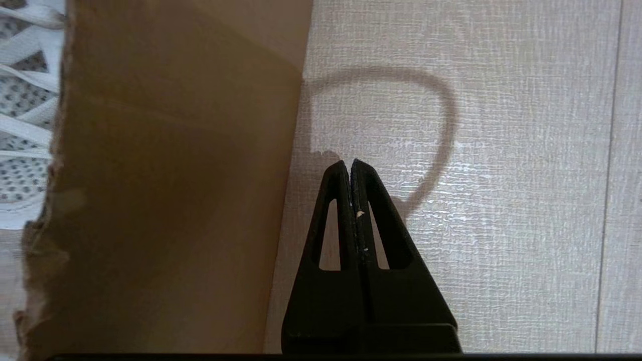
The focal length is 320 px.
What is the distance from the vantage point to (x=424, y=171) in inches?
7.36

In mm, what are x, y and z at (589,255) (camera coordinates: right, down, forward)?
(154, 43, 184)

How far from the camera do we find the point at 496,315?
0.190 meters

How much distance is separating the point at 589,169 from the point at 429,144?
91 millimetres

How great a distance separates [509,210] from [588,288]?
0.214 ft

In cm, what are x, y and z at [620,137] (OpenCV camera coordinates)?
(16.6, -2.5, 17.8)

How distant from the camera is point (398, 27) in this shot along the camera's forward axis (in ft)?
0.597

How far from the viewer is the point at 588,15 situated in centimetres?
17.5

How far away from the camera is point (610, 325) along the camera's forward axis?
18.6 centimetres

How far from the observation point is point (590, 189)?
0.181m

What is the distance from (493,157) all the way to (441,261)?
68mm

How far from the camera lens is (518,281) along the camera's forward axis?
188 millimetres

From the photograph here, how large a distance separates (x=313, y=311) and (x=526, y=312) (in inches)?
6.99

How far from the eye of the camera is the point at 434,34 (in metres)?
0.181

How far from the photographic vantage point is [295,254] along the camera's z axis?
0.183 m

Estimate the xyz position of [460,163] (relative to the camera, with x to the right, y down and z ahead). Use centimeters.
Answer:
(7.9, -1.0, 18.5)

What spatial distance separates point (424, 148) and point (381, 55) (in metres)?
0.059

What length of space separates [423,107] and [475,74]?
0.112 ft
